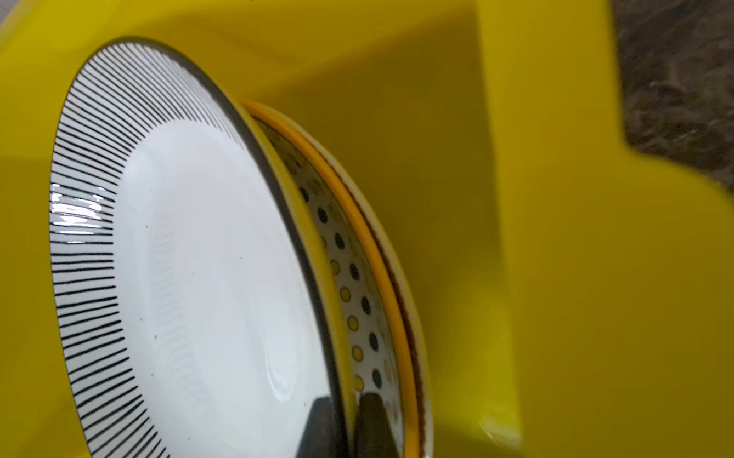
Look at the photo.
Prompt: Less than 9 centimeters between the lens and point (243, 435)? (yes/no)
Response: No

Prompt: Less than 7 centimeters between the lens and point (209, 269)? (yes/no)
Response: No

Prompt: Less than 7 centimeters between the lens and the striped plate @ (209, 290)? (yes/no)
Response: No

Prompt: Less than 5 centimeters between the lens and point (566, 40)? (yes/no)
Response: Yes

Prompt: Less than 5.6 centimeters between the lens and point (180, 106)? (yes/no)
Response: No

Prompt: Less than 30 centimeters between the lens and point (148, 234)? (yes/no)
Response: Yes

